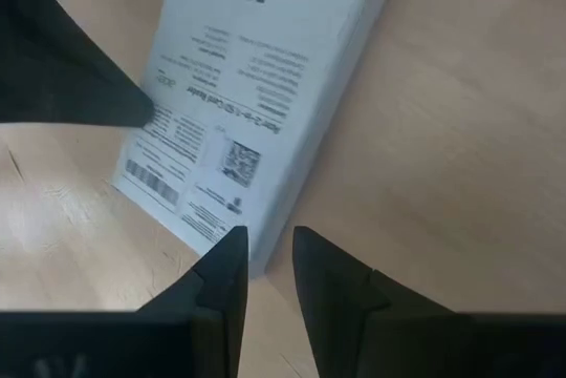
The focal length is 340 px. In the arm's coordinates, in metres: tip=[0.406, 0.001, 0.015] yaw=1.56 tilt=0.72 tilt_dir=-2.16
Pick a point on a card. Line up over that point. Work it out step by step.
Card: at (262, 257)
Going straight down, the gripper lands at: (303, 238)
Error right in the image ≈ -0.015 m
Error up in the image ≈ -0.008 m
Image right, in the arm's axes = (cos(yaw), sin(yaw)) = (cos(1.56), sin(1.56)) = (0.011, 1.000)
Image up, in the arm's axes = (-sin(yaw), cos(yaw)) = (-1.000, 0.011)
Move = error right * image right + error up * image up = -0.015 * (0.011, 1.000) + (-0.008) * (-1.000, 0.011) = (0.008, -0.015) m
New position = tip + move = (0.406, 0.001) + (0.008, -0.015) = (0.414, -0.014) m
Distance to move = sqrt(0.008^2 + (-0.015)^2) = 0.017 m
Lined up to begin with (within 0.02 m)? 0.017 < 0.02, so yes
